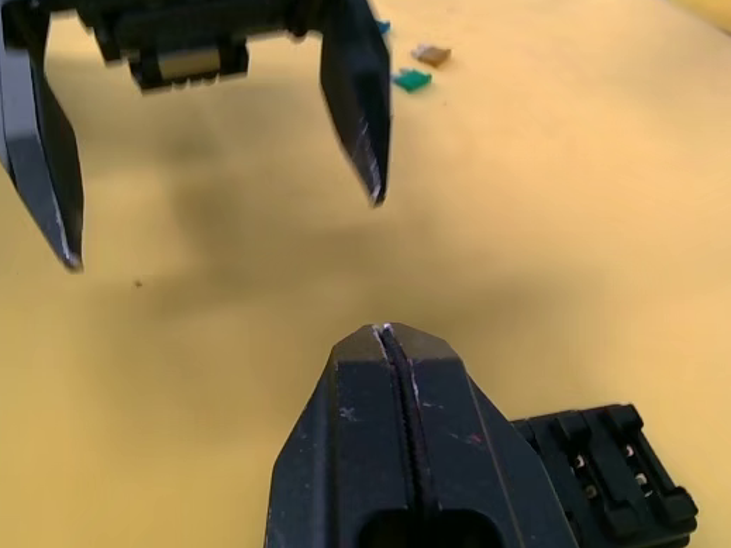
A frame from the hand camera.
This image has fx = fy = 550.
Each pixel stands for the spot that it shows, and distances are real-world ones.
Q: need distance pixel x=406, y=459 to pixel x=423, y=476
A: about 0.3 cm
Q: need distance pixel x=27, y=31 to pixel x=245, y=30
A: about 6.3 cm
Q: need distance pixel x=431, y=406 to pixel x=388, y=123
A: about 10.3 cm
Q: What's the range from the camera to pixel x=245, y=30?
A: about 17.6 cm
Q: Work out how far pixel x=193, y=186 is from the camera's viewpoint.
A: about 20.8 cm
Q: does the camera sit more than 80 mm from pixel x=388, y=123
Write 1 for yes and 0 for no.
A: 1
